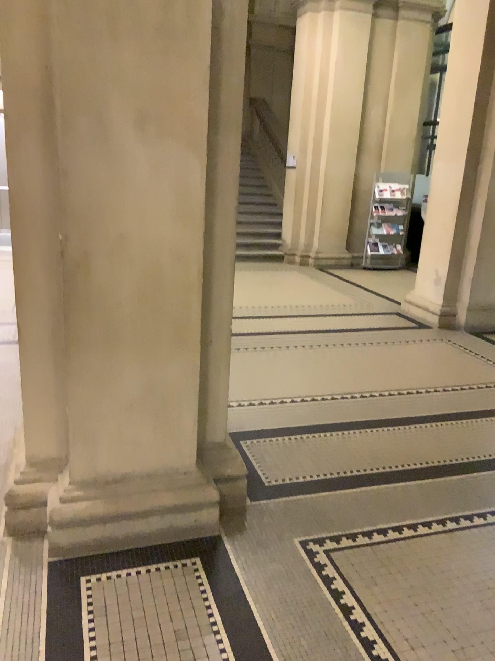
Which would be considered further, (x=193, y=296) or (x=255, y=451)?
(x=255, y=451)

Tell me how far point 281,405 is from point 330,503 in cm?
118

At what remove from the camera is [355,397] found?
4043 mm

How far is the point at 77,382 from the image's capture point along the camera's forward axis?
2.20 meters

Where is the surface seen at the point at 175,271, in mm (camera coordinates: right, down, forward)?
(-280, -205, 2160)

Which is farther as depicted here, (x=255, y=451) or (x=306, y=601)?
(x=255, y=451)

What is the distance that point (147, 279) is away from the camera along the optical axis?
2150 mm

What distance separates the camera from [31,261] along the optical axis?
85.1 inches

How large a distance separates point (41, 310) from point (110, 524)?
3.08 ft

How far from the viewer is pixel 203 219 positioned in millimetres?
2307

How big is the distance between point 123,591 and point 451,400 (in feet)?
9.32

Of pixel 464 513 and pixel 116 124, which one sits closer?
pixel 116 124

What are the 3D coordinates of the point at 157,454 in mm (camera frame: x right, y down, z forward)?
(-386, 566, 2369)

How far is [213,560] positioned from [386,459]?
4.38 ft

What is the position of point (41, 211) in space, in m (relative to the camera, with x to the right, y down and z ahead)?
(-0.80, -0.43, 2.13)

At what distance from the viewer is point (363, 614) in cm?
205

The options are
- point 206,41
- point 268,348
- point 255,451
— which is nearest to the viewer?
point 206,41

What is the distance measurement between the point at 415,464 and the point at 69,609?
1994 mm

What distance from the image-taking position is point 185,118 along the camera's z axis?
80.2 inches

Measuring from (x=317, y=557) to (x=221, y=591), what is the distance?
0.45 m

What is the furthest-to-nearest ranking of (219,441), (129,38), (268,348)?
(268,348) → (219,441) → (129,38)

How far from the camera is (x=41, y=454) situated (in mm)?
2398

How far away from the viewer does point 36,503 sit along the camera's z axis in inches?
93.5
